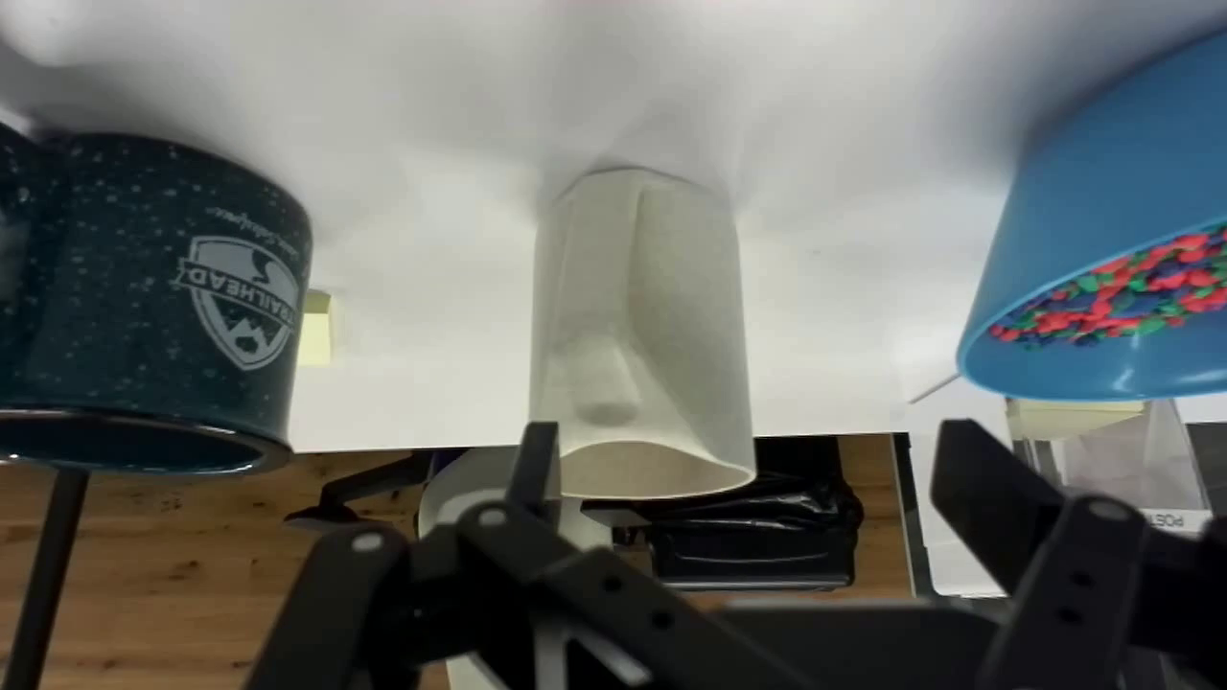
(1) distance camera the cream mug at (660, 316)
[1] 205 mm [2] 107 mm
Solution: [1] 205 mm
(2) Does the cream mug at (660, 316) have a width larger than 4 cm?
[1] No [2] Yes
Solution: [2] Yes
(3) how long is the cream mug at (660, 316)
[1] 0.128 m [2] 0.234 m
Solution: [1] 0.128 m
